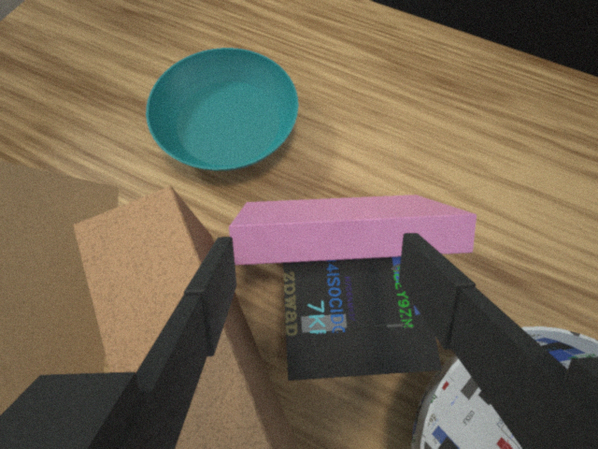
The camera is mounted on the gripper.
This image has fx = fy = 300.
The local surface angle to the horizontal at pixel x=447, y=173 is 0 deg.
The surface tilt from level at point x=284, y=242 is 34 deg.
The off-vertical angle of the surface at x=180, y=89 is 40 deg.
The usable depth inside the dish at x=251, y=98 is 2.0 cm.
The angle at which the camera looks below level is 70 deg.
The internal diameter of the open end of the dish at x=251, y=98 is 11.1 cm.
